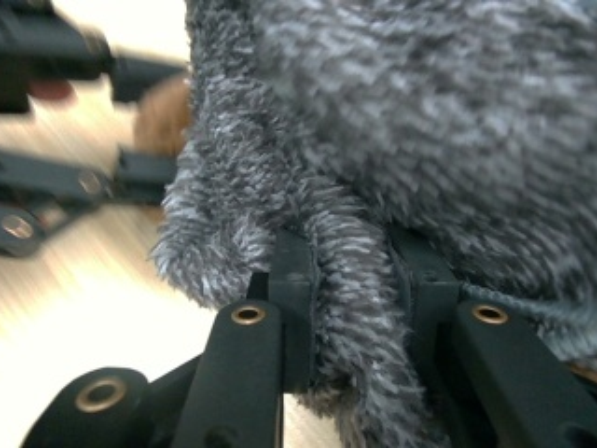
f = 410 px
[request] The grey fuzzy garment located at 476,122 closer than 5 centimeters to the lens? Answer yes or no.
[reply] no
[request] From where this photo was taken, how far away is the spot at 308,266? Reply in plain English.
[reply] 8.1 centimeters, roughly.
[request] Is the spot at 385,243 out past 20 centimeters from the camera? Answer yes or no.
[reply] no
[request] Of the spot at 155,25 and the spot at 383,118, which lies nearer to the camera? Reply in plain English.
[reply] The spot at 383,118, it seems.
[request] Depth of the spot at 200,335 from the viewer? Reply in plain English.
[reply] Maybe 16.2 centimeters.
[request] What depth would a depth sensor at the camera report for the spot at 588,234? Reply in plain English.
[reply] Roughly 7.4 centimeters from the viewpoint.
